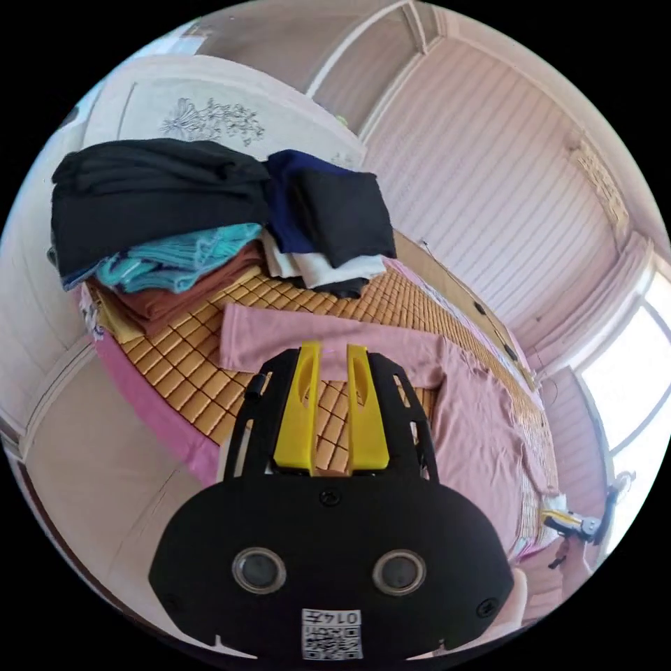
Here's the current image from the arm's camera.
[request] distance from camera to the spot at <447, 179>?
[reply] Its depth is about 60.3 inches.
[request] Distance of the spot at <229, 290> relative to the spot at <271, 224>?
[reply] roughly 7.1 inches
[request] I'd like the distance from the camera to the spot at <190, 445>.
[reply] Close to 8.7 inches.
